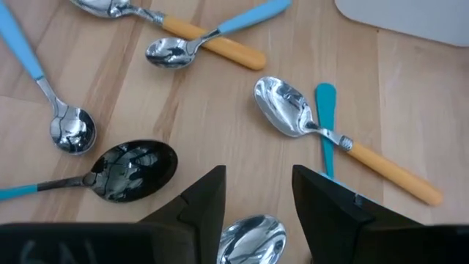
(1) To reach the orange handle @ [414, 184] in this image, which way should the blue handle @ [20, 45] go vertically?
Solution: down
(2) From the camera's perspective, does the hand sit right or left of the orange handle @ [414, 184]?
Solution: left
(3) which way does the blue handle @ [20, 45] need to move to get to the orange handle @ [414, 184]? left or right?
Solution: right
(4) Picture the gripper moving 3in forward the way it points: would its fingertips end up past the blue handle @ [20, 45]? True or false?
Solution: false
